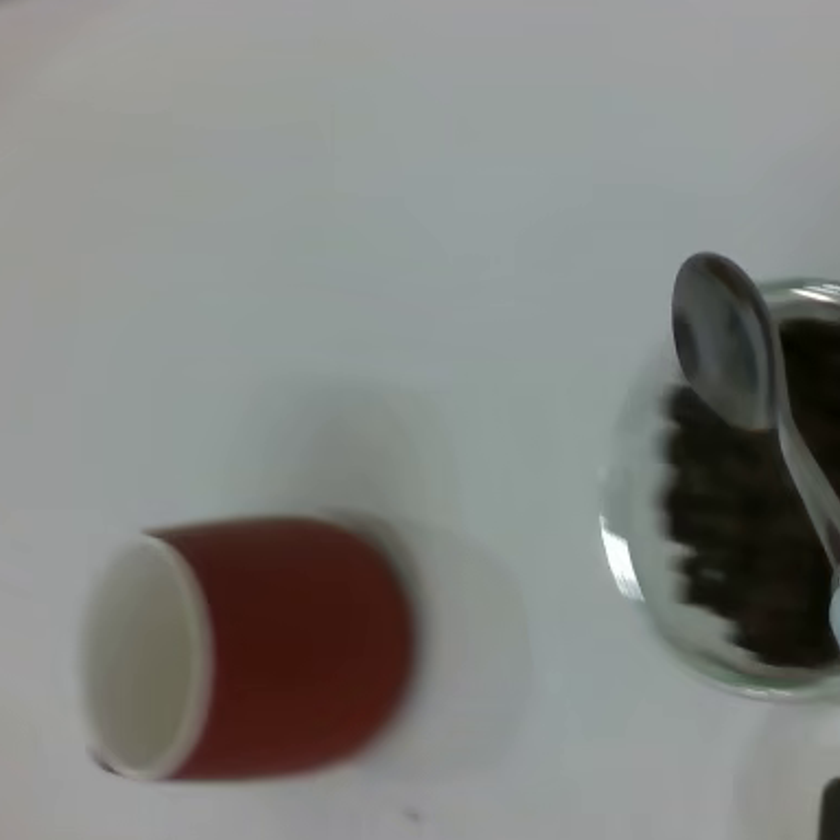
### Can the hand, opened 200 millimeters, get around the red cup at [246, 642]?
Yes.

